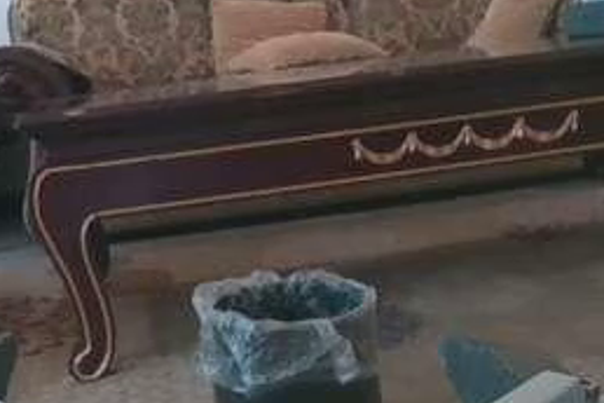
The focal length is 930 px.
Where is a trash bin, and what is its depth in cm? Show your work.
Pixel: (286, 352)
Opposite edges: (197, 355), (375, 347)
Size in pixels = √((375 - 197)² + (355 - 347)²) = 178 px
Actual size ≈ 21.7 cm
Depth = focal length × actual size / size in pixels = 930 × 21.7 / 178 = 113.4 cm
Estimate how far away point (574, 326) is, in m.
1.726
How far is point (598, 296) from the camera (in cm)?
188.2
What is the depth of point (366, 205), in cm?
298.2
